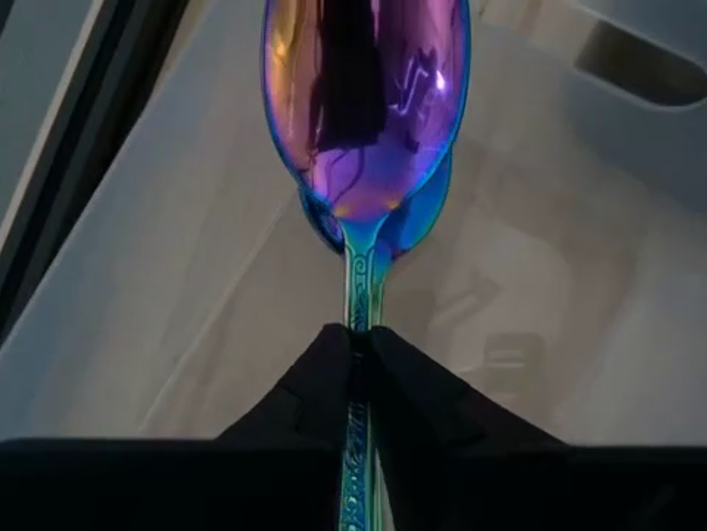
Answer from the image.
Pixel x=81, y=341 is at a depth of 16.7 cm.
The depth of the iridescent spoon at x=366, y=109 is 9.1 cm.
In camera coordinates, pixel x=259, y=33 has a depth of 17.9 cm.
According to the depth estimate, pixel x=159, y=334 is 16.8 cm from the camera.
